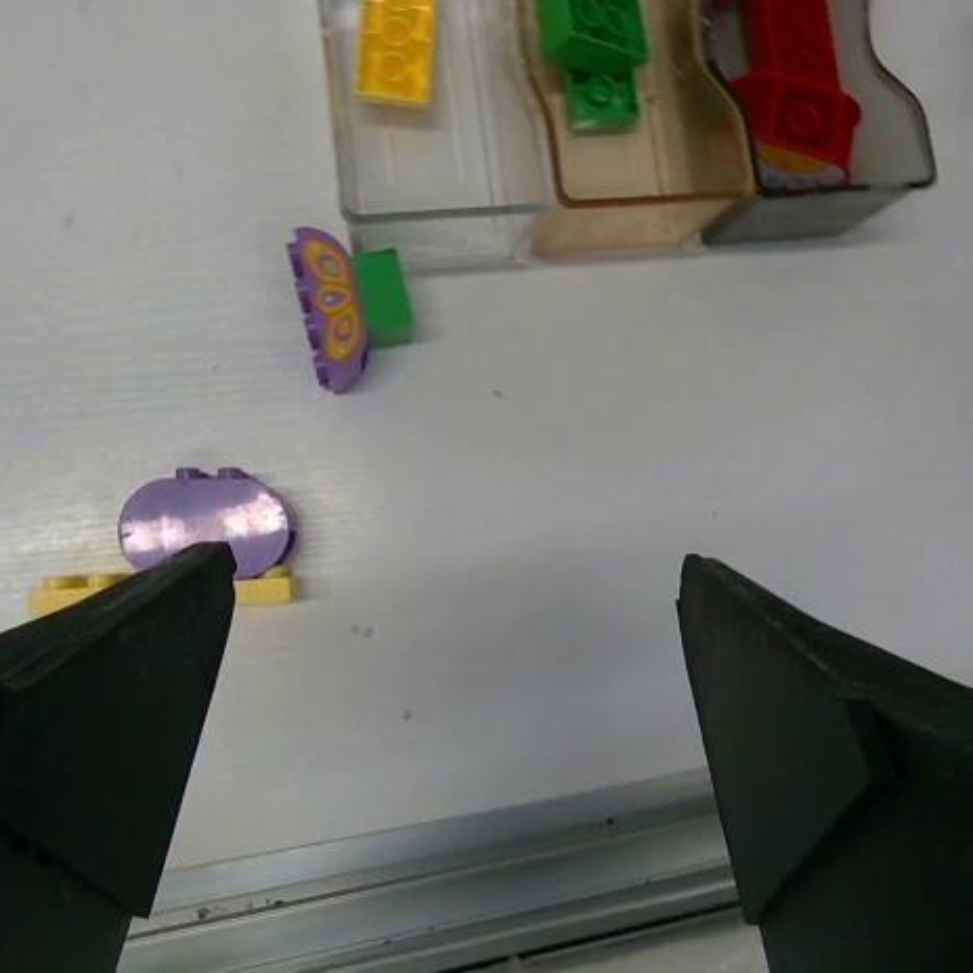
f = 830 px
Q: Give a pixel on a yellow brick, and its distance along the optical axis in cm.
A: <395, 30>, 34.7 cm
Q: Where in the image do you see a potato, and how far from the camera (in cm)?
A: I can't answer that: there isn't a potato in the photo.
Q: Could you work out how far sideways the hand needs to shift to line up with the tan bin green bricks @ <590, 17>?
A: I'd say 4.9 cm to the right.
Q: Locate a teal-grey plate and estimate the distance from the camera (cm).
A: The camera can't see the teal-grey plate from here.
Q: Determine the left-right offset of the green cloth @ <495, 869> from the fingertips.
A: I can't tell, because I don't see any green cloth.
